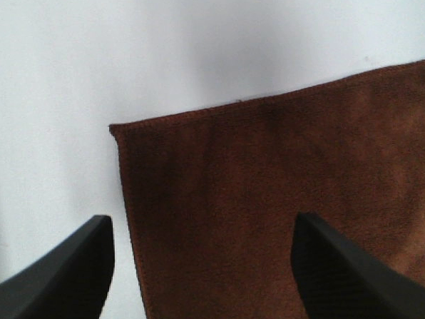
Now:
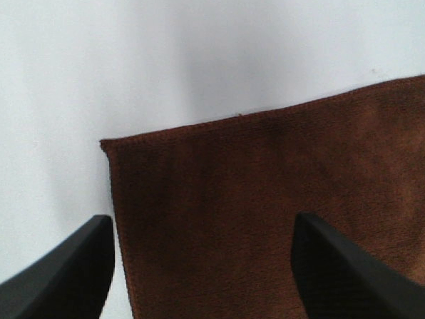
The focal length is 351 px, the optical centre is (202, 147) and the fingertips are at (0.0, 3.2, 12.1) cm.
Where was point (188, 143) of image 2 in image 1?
[191, 127]
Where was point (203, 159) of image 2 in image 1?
[205, 142]
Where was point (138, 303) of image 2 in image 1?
[145, 278]
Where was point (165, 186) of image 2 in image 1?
[170, 168]
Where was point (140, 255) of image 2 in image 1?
[147, 232]
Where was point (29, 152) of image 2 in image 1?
[43, 136]
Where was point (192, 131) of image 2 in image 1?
[194, 116]
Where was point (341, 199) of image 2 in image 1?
[336, 180]
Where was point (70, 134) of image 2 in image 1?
[81, 119]
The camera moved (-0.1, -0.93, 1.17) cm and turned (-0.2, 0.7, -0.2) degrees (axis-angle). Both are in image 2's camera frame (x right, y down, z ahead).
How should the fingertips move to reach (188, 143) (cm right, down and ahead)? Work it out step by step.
Match in image 1: (191, 127)
Lens distortion: small
Corrected for the turn = (191, 127) rotated by (0.2, -0.7, 0.2) degrees = (187, 126)
Disparity in y = 126 - 143 = -17 px
Pixels from centre = 126 - 147 = -21 px
Depth = (focal length * move down - pixels from centre * move ahead) / disparity = (351 * (-0.93) - (-21) * 1.17) / (-17) = (-326.43 - (-24.57)) / (-17) = -301.86 / (-17) = 17.8 cm
Right of the camera = (x - centre x) * depth / focal length = (188 - 202) * 17.8 / 351 = -0.7 cm
Down from the camera = (y - centre y) * depth / focal length = (143 - 147) * 17.8 / 351 = -0.2 cm
From the fingertips = (right, down, depth) - fingertips = (-0.7, -0.2, 17.8) - (0.0, 3.2, 12.1) = (-0.7, -3.4, 5.7) cm
Is that point where the fingertips would close? no
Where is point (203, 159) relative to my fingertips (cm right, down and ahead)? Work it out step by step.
Match in image 1: (205, 142)
Lens distortion: small
Corrected for the turn = (205, 142) rotated by (0.2, -0.7, 0.2) degrees = (201, 141)
Disparity in y = 141 - 159 = -18 px
Pixels from centre = 141 - 147 = -6 px
Depth = (focal length * move down - pixels from centre * move ahead) / disparity = (351 * (-0.93) - (-6) * 1.17) / (-18) = (-326.43 - (-7.02)) / (-18) = -319.41 / (-18) = 17.7 cm
Right of the camera = (x - centre x) * depth / focal length = (203 - 202) * 17.7 / 351 = 0.1 cm
Down from the camera = (y - centre y) * depth / focal length = (159 - 147) * 17.7 / 351 = 0.6 cm
From the fingertips = (right, down, depth) - fingertips = (0.1, 0.6, 17.7) - (0.0, 3.2, 12.1) = (0.1, -2.6, 5.6) cm
Is that point where the fingertips would close? no
